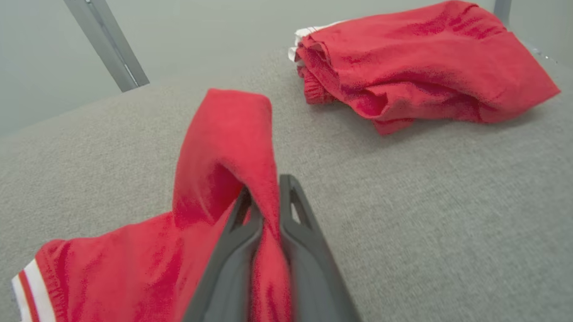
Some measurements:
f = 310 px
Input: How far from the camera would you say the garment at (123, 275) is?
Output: About 6.5 in
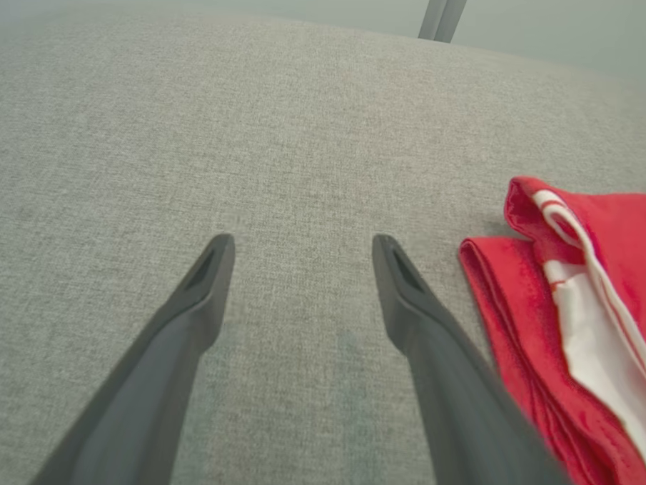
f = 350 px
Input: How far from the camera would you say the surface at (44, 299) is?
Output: About 5.0 in
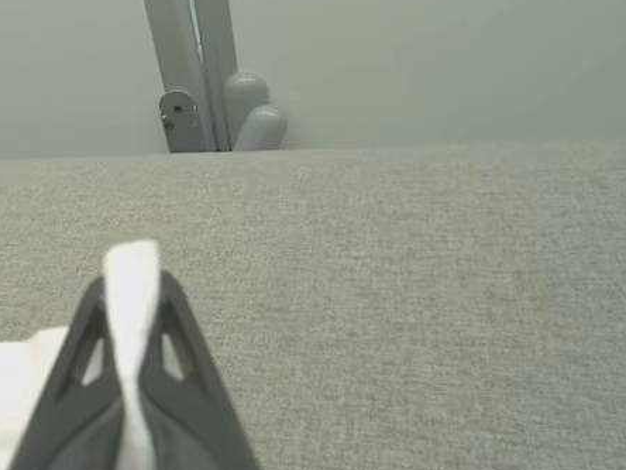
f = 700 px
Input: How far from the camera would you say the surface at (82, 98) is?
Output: About 26.1 in
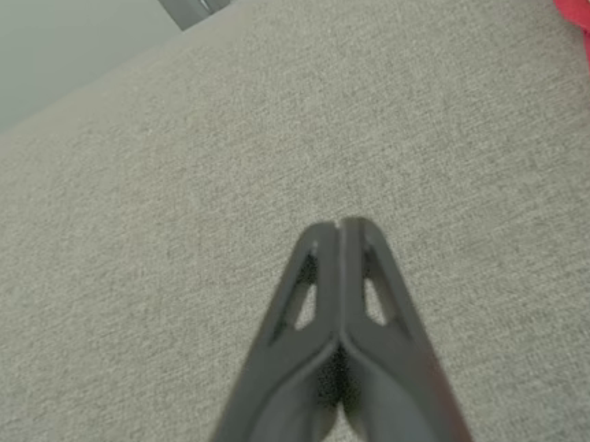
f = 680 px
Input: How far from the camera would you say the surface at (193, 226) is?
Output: About 10.7 in
